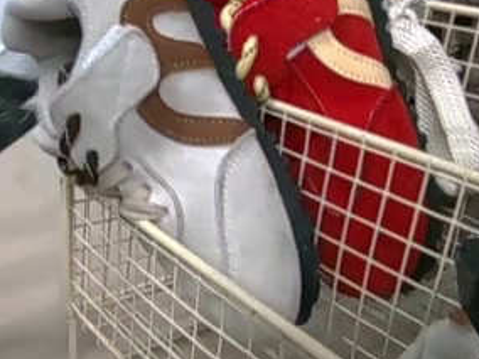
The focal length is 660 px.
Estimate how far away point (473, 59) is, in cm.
26.9
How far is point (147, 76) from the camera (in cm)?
22.3
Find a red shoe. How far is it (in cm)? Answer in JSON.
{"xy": [302, 21], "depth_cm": 24.2}
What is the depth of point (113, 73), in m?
0.219
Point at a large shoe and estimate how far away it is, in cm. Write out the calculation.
Pixel: (149, 118)
Edge pixels: (89, 184), (254, 104)
Apparent size = sqrt((254 - 89)**2 + (184 - 104)**2) = 183 px
True size ~ 6.4 cm
Depth = focal length * true size / apparent size = 660 * 6.4 / 183 = 23.1 cm
